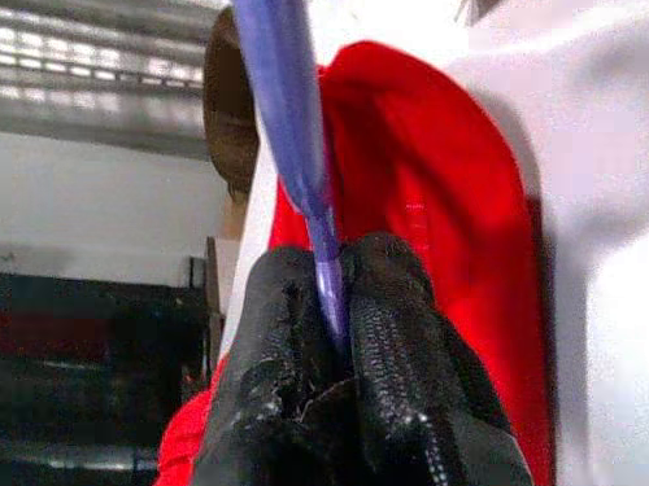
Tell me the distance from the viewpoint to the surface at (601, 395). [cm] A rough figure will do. 15 cm
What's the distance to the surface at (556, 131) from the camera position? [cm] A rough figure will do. 19 cm
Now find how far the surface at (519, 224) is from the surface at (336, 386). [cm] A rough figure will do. 14 cm
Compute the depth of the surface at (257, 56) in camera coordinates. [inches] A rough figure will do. 2 in
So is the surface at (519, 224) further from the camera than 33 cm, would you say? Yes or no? no
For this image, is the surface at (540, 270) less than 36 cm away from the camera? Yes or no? yes
